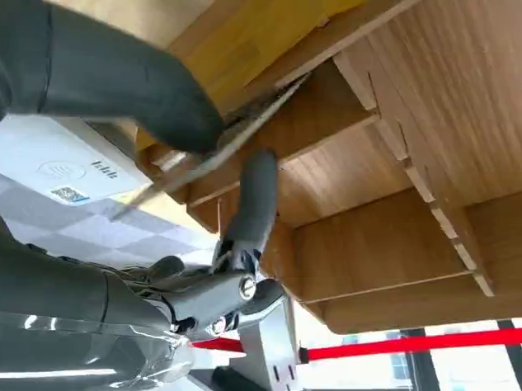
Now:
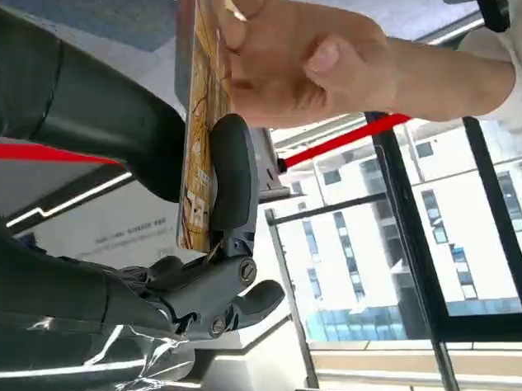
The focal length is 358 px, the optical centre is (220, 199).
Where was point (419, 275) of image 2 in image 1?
out of view
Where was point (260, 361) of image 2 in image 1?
out of view
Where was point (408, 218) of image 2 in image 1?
out of view
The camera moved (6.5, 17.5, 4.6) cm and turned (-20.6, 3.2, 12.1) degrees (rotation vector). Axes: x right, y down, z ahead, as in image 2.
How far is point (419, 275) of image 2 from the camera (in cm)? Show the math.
In image 1: out of view, so can't triangulate
Depth ≈ 306.7 cm
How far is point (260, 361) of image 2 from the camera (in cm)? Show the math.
In image 1: out of view, so can't triangulate
Depth ≈ 344.2 cm
